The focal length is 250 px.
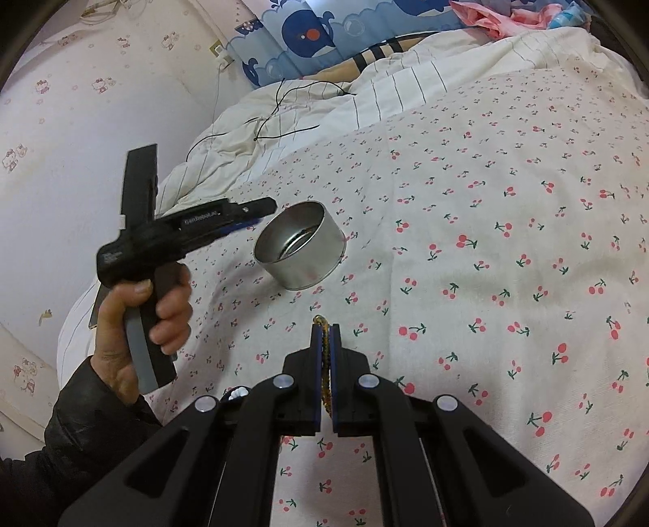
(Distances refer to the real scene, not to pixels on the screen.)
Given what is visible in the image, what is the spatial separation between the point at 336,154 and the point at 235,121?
581 millimetres

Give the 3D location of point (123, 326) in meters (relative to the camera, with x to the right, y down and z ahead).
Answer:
(-0.162, 0.043, 0.149)

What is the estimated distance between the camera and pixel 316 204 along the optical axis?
0.930 feet

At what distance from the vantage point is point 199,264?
438mm

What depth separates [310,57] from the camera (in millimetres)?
718

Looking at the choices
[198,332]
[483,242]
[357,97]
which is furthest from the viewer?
[357,97]

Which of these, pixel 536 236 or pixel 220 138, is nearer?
pixel 536 236

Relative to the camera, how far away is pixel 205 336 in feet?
1.035

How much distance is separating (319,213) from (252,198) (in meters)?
0.309

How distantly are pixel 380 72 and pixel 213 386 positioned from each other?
34.92 inches

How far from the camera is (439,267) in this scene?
176 mm

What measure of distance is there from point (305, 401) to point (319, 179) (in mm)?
383

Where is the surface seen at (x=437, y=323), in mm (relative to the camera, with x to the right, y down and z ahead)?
(75, 35, 154)

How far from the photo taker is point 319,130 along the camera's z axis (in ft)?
1.791

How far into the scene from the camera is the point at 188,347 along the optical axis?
32.7 centimetres

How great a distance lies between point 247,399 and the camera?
0.225ft

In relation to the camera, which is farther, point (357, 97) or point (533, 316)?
point (357, 97)

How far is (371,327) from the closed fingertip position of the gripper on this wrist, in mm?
67

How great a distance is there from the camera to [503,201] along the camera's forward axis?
171 millimetres

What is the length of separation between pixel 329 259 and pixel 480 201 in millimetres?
162

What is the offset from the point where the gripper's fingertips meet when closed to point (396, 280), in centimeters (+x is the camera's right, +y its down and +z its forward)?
(5.2, -3.0, 5.5)

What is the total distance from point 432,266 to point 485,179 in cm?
11.6

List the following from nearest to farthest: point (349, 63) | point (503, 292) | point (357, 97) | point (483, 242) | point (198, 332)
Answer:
point (503, 292), point (483, 242), point (198, 332), point (357, 97), point (349, 63)

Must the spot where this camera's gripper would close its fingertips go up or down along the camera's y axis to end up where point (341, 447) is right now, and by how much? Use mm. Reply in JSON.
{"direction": "down", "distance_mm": 82}

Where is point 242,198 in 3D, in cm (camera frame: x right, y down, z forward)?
(-20.8, -18.4, 58.3)

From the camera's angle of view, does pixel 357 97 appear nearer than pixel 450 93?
No

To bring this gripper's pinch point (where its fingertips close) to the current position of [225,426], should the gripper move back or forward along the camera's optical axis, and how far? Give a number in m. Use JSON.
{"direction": "back", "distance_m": 0.067}
